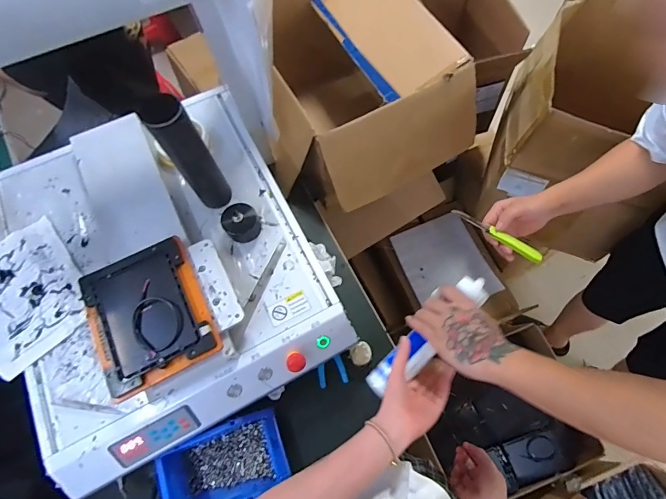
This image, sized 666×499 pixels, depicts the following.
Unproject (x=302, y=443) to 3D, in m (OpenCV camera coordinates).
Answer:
(-0.051, 0.347, 0.703)

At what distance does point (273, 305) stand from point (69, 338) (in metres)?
0.32

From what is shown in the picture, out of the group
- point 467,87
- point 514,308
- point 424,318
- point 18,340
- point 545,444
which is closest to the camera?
point 424,318

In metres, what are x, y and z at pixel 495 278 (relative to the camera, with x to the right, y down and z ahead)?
(0.575, 0.103, 1.317)

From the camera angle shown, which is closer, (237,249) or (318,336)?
(318,336)

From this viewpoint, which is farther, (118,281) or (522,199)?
(522,199)

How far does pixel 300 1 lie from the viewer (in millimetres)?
1017

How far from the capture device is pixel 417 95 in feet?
2.55

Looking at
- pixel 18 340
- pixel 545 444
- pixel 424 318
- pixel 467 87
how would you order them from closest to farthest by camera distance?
pixel 424 318, pixel 18 340, pixel 467 87, pixel 545 444

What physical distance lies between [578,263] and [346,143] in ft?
3.94

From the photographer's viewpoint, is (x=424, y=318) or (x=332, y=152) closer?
(x=424, y=318)

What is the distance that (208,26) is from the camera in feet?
1.90

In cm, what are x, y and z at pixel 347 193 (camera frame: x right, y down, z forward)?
(3.4, -12.2, 84.1)

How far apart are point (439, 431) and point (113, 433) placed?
0.87 m

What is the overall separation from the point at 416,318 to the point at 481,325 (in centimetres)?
10.5

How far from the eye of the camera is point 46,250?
707mm

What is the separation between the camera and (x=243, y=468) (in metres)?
0.68

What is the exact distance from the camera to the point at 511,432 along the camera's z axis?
1089 millimetres

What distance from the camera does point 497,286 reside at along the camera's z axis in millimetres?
1316

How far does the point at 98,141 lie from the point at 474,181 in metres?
1.12

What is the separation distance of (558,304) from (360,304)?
1.14 metres

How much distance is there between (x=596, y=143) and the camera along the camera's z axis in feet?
2.48

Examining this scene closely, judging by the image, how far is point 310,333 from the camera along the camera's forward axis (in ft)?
2.00
